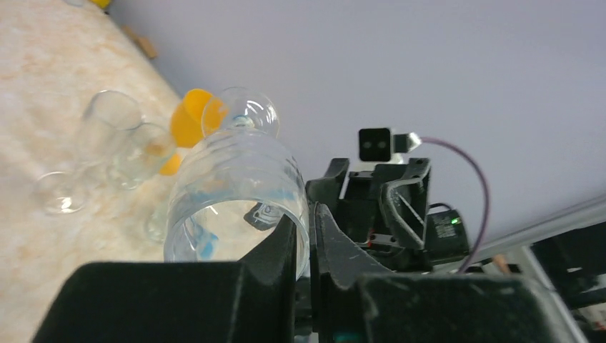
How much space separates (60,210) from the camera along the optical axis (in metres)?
0.436

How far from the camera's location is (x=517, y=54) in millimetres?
542

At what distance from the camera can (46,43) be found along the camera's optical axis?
0.549 meters

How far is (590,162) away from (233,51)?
774 mm

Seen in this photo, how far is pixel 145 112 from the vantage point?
0.633m

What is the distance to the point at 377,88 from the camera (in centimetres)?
65.1

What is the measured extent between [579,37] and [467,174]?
299mm

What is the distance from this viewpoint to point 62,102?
516mm

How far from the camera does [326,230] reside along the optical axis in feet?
0.358

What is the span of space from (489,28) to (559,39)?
11.1 cm

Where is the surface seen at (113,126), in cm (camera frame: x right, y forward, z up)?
(-23.0, 36.2, 5.4)

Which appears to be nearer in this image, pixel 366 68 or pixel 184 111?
pixel 184 111

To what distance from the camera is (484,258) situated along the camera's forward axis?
726 mm

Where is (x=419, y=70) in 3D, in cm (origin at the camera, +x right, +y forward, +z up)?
(21.9, 60.7, 20.0)

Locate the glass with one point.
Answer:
(236, 186)

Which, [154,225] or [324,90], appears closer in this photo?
[154,225]

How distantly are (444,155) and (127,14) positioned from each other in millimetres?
824

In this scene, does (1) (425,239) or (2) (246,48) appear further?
(2) (246,48)
